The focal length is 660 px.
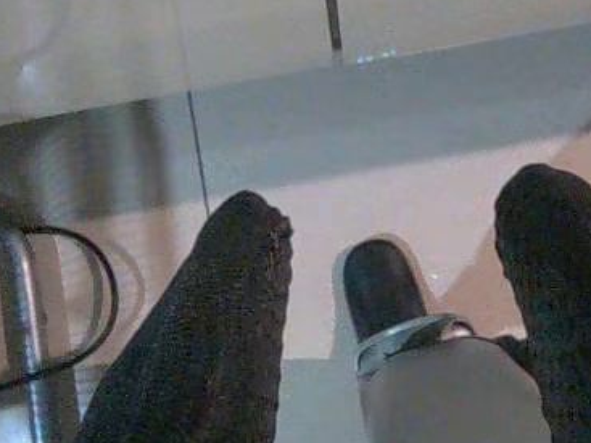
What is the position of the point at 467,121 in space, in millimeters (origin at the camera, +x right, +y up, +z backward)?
(163, 94, -604)

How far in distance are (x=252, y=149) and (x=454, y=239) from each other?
0.211 m

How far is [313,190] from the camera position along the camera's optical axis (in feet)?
2.041

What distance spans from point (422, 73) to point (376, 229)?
0.510ft

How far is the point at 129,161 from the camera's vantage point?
0.631 metres

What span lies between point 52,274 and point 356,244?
0.286 metres

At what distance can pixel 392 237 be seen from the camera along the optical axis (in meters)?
0.616

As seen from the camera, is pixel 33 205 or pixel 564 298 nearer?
pixel 564 298

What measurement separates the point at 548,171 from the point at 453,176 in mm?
531

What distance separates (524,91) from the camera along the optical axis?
1.961 feet

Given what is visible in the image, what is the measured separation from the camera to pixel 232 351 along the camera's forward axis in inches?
2.80

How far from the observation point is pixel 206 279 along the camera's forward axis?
7.7 cm

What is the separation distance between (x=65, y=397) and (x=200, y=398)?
2.018 feet

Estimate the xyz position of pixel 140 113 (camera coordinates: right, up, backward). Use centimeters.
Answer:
(-14.9, 10.3, -63.0)

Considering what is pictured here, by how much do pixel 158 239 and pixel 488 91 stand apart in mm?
344

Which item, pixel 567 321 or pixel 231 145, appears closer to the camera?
pixel 567 321

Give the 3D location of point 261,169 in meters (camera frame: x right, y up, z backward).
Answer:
(-0.033, 0.049, -0.624)

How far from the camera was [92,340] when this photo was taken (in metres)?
0.634

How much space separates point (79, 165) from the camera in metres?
0.637

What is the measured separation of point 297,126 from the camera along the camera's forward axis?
0.619m
